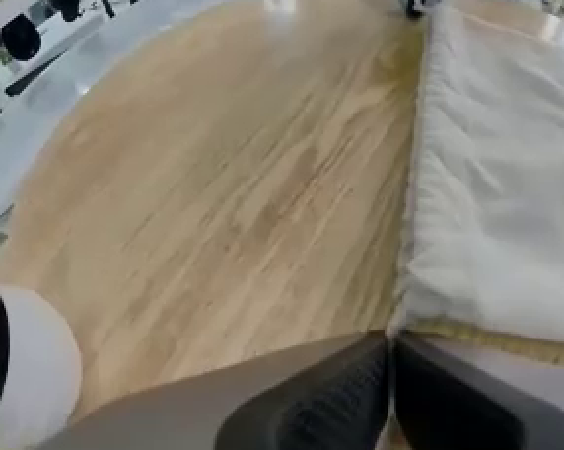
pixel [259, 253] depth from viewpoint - 139 mm
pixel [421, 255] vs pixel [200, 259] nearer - pixel [421, 255]
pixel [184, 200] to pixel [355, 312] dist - 102 mm
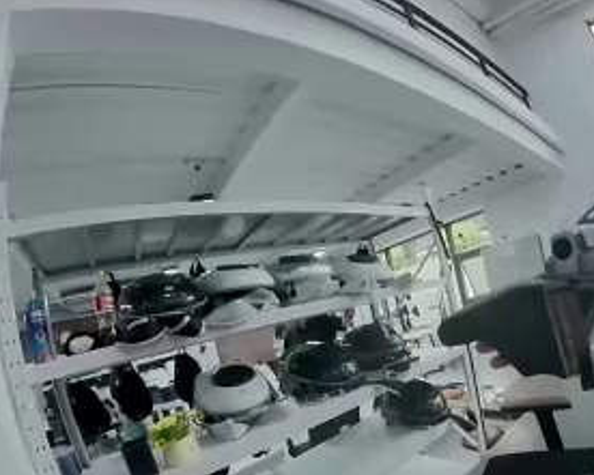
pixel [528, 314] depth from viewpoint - 219 mm
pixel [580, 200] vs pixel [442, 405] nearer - pixel [442, 405]
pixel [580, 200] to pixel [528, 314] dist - 4664 mm
